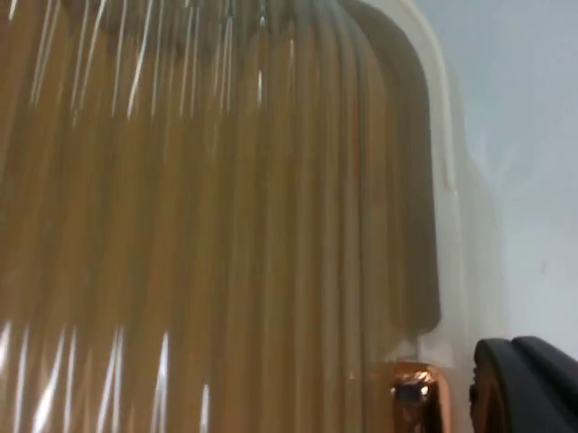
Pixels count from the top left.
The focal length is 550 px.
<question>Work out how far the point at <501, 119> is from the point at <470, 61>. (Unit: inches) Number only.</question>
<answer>1.7</answer>
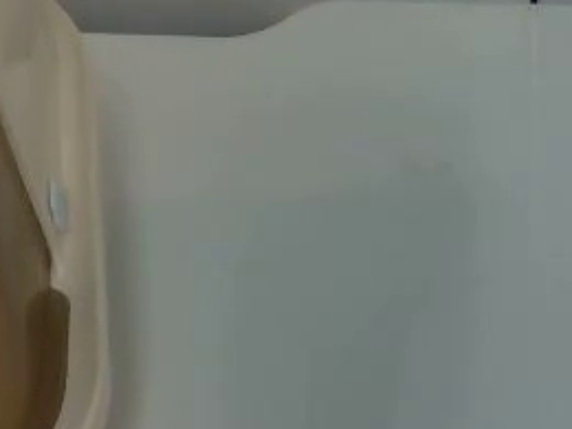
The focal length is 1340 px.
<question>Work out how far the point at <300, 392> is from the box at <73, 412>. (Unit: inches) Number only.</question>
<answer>6.4</answer>
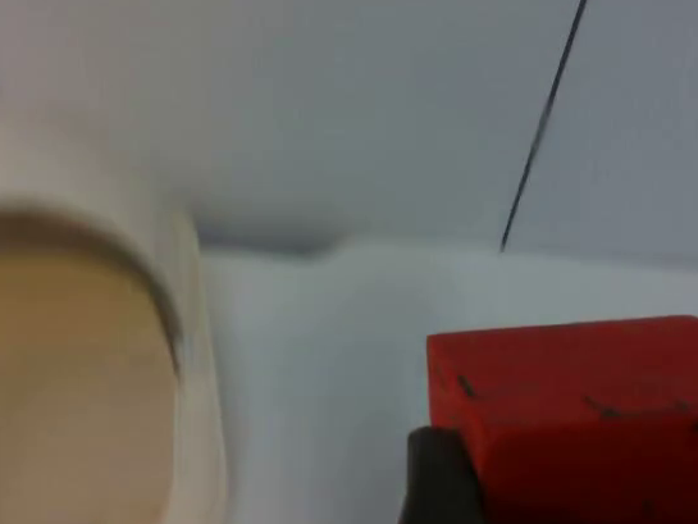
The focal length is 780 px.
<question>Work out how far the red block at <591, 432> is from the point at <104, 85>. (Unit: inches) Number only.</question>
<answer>19.9</answer>
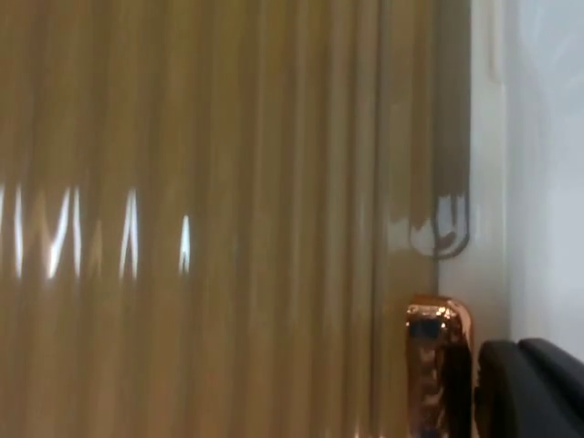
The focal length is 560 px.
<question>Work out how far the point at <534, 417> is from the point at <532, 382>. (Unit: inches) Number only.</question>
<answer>0.5</answer>
